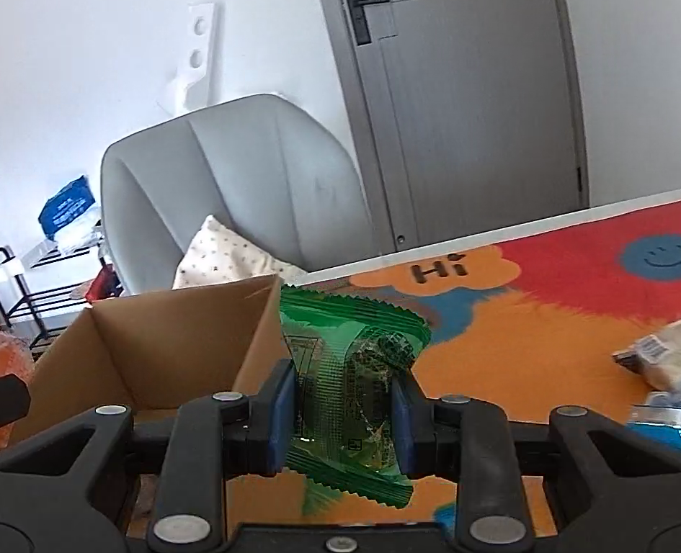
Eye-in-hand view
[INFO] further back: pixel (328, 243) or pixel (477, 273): pixel (328, 243)
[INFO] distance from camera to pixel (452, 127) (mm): 1854
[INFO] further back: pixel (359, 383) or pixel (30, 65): pixel (30, 65)
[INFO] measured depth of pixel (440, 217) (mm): 2009
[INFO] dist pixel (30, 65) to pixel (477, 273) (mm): 1998
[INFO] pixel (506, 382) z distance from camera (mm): 343
